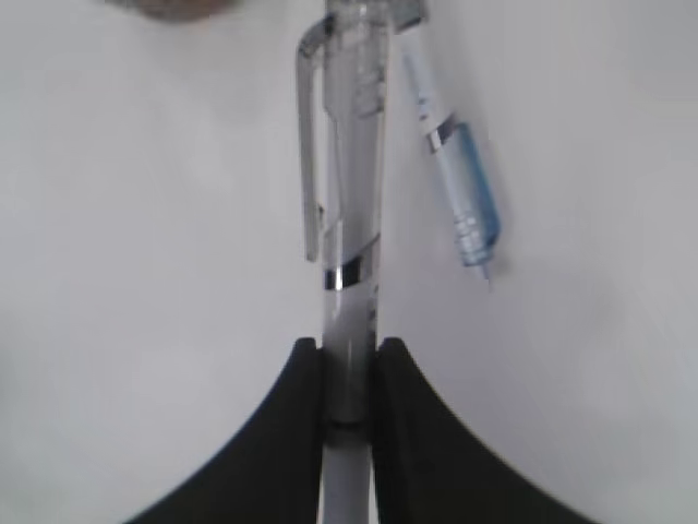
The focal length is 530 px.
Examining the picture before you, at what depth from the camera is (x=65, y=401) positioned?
24.5 cm

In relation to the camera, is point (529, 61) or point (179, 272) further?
point (179, 272)

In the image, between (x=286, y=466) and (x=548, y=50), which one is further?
(x=548, y=50)

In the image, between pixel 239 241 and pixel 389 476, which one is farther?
pixel 239 241

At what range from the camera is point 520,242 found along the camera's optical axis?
0.197m

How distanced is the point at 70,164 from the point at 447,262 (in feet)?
0.505

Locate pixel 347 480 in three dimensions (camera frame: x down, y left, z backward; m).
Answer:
(0.052, 0.001, -0.116)

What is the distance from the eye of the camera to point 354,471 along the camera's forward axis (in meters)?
0.116

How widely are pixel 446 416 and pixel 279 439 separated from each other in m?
0.026

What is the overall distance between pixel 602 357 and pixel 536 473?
0.056m

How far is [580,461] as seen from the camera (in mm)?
214

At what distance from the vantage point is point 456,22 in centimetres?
18.1

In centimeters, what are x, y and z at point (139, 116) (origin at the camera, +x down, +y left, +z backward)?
(-4.8, 8.1, -20.6)

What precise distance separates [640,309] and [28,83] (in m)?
0.246

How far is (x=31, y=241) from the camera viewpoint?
0.745 feet

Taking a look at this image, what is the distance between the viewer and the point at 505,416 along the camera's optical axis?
0.703ft

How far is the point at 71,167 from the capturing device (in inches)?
8.48
